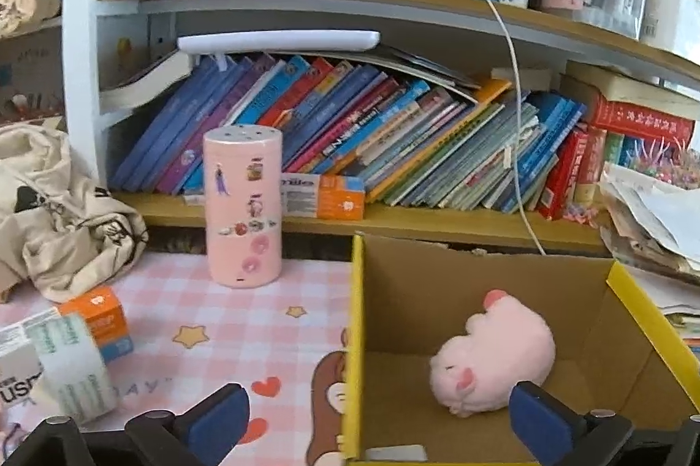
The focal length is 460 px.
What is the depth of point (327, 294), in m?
0.505
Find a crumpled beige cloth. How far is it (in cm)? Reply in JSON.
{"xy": [43, 217], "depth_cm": 41.5}
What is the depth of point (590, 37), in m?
0.457
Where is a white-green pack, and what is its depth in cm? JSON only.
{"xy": [73, 370], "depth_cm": 26.4}
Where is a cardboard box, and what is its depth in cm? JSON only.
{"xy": [354, 346], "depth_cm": 25.0}
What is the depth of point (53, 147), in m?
0.442
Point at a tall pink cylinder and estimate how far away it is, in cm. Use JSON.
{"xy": [244, 208], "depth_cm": 44.6}
